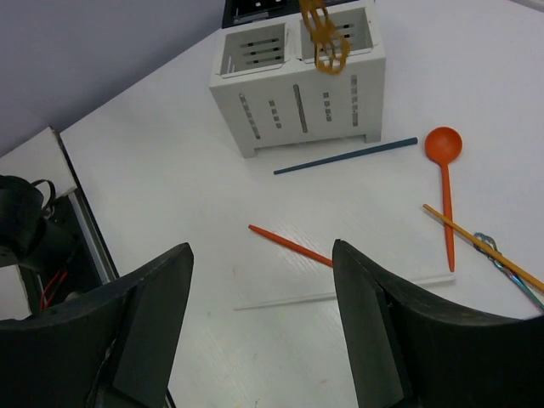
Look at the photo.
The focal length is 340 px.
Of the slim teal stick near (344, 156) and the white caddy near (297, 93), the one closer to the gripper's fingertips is the white caddy.
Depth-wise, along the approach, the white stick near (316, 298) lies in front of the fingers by 2.9 inches.
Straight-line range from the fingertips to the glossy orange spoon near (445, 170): 12.6 inches.
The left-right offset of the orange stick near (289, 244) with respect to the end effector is 0.9 inches to the right.
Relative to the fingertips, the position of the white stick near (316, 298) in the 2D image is lower.
